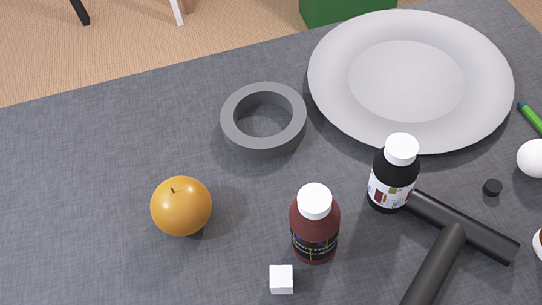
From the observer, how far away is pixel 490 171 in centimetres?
47.9

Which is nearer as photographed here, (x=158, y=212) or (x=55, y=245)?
(x=158, y=212)

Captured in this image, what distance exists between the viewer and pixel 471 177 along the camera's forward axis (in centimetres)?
47.7

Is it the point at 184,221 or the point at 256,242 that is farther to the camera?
the point at 256,242

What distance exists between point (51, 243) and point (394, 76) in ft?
1.561

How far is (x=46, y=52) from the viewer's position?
212.6cm

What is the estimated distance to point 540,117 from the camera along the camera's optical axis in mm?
515

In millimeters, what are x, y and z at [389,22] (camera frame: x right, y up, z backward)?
(175, 192, -619)

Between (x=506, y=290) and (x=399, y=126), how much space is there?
21.2cm

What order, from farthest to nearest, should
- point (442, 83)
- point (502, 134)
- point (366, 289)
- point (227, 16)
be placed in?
1. point (227, 16)
2. point (442, 83)
3. point (502, 134)
4. point (366, 289)

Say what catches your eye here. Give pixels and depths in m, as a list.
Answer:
- bottle [314,224]: 0.369 m
- plate [411,80]: 0.562 m
- cap [492,187]: 0.455 m

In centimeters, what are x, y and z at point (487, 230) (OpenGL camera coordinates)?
(21.4, -7.7, -41.3)

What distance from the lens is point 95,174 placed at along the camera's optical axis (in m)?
0.524

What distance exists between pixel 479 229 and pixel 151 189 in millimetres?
365

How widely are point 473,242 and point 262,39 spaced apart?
69.41 inches

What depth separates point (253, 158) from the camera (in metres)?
0.515

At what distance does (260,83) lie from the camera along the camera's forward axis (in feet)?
1.822

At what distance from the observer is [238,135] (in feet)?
1.671
